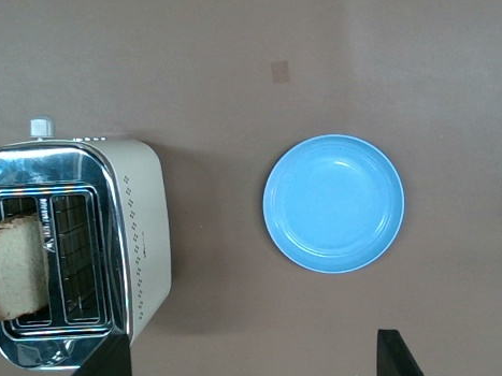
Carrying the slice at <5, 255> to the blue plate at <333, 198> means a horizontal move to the right in the frame.
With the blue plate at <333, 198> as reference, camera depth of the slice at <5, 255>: closer.
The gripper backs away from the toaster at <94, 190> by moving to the right.
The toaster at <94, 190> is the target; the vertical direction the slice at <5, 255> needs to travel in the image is up.
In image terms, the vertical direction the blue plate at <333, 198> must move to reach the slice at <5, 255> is down.
